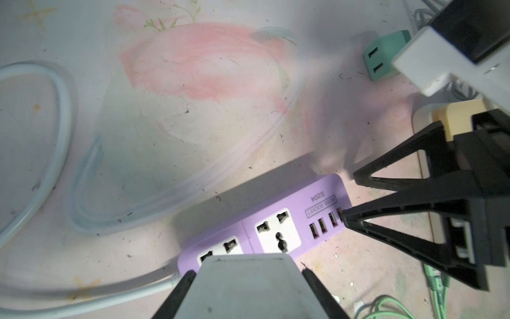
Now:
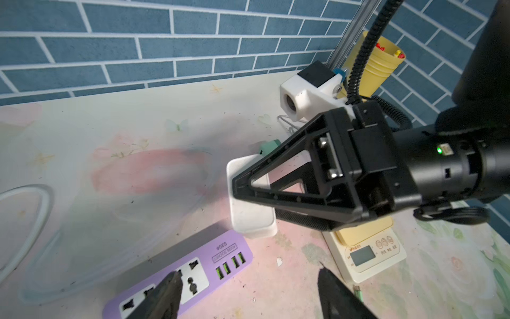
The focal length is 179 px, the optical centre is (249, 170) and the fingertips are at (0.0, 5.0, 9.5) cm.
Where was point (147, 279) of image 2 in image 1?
[227, 228]
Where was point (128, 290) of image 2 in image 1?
[203, 236]
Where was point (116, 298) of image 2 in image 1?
[190, 242]
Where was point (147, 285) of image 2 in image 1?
[228, 237]
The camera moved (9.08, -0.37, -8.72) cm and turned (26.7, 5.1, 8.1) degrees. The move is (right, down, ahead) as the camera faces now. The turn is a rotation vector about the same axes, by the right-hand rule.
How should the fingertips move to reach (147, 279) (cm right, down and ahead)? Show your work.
In image 1: (227, 228)
Lens distortion: small
Without the rotation = (227, 228) rotated by (-26.7, -5.1, -8.1) degrees = (219, 354)
Shift in y = 354 − 279 = 75 px
Pixels from centre = 354 − 170 = 184 px
Depth = (focal length × move down − pixels from centre × move ahead) / shift = (179 × (-0.37) − 184 × (-8.72)) / 75 = (-66.23 − (-1604.48)) / 75 = 1538.25 / 75 = 20.5 cm
Right of the camera ≈ -11.8 cm
Down from the camera ≈ 11.7 cm
Offset = (right, down, depth) − fingertips = (-11.8, 11.7, 20.5) − (0.0, 5.0, 9.5) = (-11.8, 6.7, 11.0) cm
Between the fingers? no
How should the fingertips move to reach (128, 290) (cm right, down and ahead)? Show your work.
In image 1: (203, 236)
Lens distortion: small
Without the rotation = (203, 236) rotated by (-26.7, -5.1, -8.1) degrees = (185, 378)
Shift in y = 378 − 290 = 88 px
Pixels from centre = 378 − 170 = 208 px
Depth = (focal length × move down − pixels from centre × move ahead) / shift = (179 × (-0.37) − 208 × (-8.72)) / 88 = (-66.23 − (-1813.76)) / 88 = 1747.53 / 88 = 19.9 cm
Right of the camera ≈ -13.5 cm
Down from the camera ≈ 12.5 cm
Offset = (right, down, depth) − fingertips = (-13.5, 12.5, 19.9) − (0.0, 5.0, 9.5) = (-13.5, 7.5, 10.4) cm
Between the fingers? no
